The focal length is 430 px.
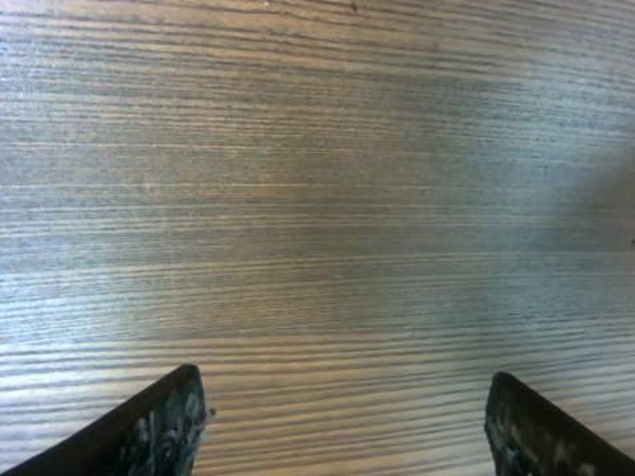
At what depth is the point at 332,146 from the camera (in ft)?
0.570

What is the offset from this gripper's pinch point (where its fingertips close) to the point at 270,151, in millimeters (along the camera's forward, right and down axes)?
(75, -25, -68)

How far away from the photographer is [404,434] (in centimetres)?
25.7

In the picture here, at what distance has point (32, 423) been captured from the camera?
0.203 metres

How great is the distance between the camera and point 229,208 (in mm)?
177

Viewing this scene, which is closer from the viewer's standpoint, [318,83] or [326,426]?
[318,83]

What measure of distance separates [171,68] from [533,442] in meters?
0.152

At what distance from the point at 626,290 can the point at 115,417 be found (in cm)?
27.8

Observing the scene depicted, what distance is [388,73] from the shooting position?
0.165 meters

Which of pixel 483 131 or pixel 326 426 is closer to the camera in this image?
pixel 483 131

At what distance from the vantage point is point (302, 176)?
177 millimetres

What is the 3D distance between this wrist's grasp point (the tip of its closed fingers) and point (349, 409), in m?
0.157

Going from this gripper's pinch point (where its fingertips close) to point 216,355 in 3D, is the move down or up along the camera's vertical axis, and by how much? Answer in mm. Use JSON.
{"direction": "down", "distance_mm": 21}

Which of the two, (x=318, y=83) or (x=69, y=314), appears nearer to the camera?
(x=318, y=83)

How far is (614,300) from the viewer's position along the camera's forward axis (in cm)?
24.5

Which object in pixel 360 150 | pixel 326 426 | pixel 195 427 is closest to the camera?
pixel 195 427

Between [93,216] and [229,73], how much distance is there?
2.93 inches

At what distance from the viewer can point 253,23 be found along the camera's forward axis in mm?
150

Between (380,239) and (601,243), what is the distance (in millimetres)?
130

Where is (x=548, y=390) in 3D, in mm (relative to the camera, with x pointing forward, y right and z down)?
(268, 151, 100)

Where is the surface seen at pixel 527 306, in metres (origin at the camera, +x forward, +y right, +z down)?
(0.232, 0.118, 0.038)

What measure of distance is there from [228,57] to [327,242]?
8.4cm

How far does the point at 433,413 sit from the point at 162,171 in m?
0.204

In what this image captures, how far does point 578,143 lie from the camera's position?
7.64 inches

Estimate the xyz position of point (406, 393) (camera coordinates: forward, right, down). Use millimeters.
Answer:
(243, 52, 89)

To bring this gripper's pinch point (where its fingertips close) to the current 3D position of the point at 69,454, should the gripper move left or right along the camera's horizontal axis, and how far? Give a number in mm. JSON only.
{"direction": "left", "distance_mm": 40}

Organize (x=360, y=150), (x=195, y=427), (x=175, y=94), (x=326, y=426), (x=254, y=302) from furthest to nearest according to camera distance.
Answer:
1. (x=326, y=426)
2. (x=254, y=302)
3. (x=360, y=150)
4. (x=175, y=94)
5. (x=195, y=427)
